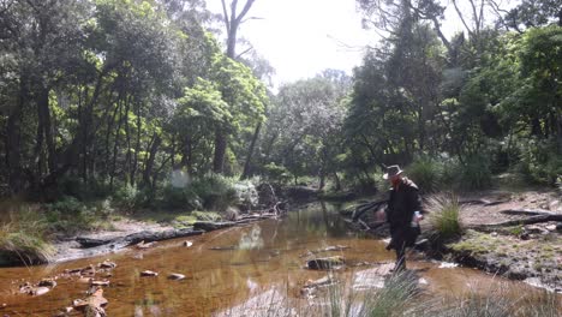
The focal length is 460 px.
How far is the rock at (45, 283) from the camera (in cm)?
790.6
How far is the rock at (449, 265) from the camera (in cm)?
803.9
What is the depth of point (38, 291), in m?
7.385
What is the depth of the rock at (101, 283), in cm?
783.4
